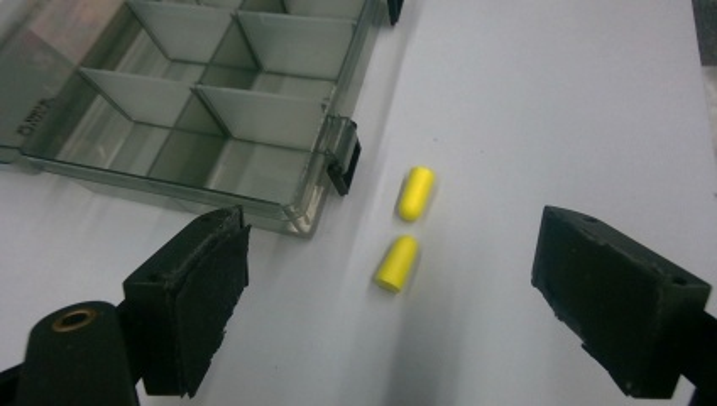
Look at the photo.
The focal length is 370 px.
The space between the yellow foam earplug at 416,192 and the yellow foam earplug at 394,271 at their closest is 0.9 cm.
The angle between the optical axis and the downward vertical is 24 degrees.
